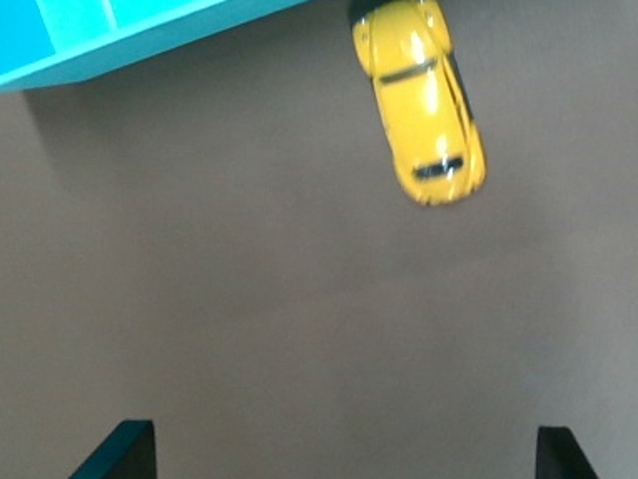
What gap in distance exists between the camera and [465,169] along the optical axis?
1.054 ft

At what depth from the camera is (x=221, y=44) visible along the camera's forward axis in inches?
14.37

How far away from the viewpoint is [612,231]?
338 millimetres

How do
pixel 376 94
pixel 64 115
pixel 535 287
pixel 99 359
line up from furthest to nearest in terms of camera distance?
pixel 99 359 > pixel 64 115 > pixel 535 287 > pixel 376 94

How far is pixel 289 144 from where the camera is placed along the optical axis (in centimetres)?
36.8

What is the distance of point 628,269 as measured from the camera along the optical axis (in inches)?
13.41

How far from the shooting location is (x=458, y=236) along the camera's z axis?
358mm

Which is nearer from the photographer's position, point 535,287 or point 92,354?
point 535,287

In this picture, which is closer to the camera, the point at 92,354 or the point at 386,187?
the point at 386,187

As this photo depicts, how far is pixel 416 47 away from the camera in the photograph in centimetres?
31.0

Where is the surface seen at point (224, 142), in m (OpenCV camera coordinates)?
(-0.053, -0.056, 0.377)

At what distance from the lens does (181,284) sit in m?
0.402

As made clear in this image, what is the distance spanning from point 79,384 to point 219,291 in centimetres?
11.7

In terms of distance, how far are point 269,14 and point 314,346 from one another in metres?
0.192

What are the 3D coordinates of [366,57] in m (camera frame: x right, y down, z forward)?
(0.024, -0.091, 0.321)

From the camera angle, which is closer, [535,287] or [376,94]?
[376,94]

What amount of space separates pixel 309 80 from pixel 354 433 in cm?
21.2

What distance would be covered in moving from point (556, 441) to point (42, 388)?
384 millimetres

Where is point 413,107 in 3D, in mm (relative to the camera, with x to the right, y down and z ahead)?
(47, -65, 315)

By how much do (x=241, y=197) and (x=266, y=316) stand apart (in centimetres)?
7.3

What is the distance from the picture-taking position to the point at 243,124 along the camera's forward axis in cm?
37.2

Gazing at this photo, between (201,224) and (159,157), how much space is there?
4.6 cm

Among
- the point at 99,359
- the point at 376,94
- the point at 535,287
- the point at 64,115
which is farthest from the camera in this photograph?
the point at 99,359
